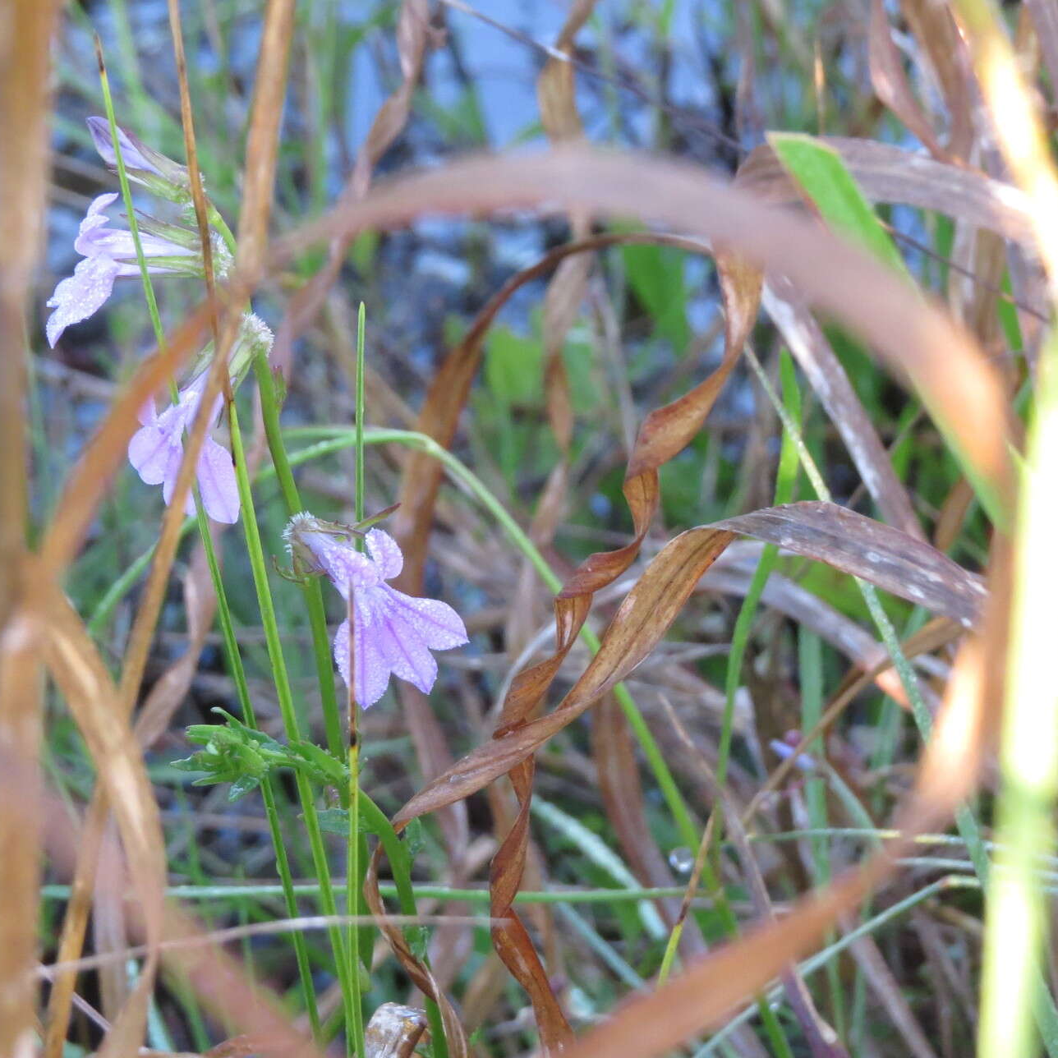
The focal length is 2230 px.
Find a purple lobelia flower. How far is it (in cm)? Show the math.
Location: (375, 608)
Edges: (308, 513), (430, 690)
Size in pixels = sqrt((430 - 308)^2 + (690 - 513)^2) = 215 px
Physical size ≈ 2.5 cm
Distance from the camera = focal length * physical size / size in pixels = 2230 * 2.5 / 215 = 25.9 cm
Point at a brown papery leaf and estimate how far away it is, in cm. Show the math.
Location: (671, 594)
Edges: (393, 816), (903, 534)
Size in pixels = sqrt((903 - 393)^2 + (816 - 534)^2) = 583 px
Physical size ≈ 6.2 cm
Distance from the camera = focal length * physical size / size in pixels = 2230 * 6.2 / 583 = 23.7 cm
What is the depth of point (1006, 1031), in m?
0.16
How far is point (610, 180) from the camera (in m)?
0.16
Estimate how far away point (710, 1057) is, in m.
0.33
